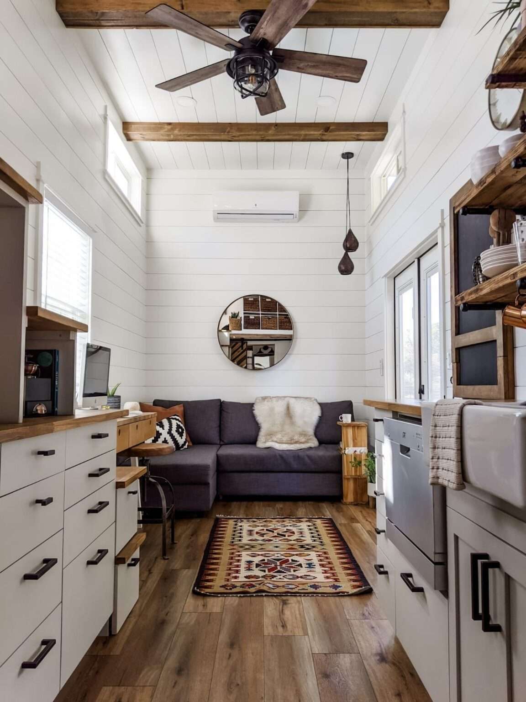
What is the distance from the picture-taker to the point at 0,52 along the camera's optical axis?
2273 millimetres

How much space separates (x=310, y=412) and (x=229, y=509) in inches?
49.3

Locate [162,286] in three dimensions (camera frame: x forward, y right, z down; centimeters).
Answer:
(549, -105, -67)

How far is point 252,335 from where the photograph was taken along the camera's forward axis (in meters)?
5.40

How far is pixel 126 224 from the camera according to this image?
15.2 feet

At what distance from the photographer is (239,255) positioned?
18.0ft

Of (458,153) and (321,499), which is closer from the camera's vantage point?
(458,153)

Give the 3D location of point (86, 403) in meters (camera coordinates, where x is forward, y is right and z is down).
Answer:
(2.82, -0.95, 0.28)

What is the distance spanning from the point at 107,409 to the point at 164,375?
275cm

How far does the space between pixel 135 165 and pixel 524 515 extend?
4734 mm

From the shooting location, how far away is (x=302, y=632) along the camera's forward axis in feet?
7.18

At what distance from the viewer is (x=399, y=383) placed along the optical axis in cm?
446

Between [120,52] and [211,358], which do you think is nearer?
[120,52]

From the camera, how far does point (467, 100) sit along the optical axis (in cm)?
264

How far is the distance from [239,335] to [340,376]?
113 centimetres

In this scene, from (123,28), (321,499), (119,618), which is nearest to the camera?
(119,618)

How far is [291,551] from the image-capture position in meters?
3.25

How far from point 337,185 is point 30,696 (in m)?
5.16

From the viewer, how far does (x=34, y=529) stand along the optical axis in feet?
4.38

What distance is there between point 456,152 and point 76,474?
2.45 metres

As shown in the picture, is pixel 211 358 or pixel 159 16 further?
pixel 211 358

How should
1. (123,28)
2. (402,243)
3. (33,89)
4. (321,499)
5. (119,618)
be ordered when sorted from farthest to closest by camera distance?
(321,499) → (402,243) → (123,28) → (33,89) → (119,618)

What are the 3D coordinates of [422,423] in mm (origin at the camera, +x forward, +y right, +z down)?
(1619, 492, 225)
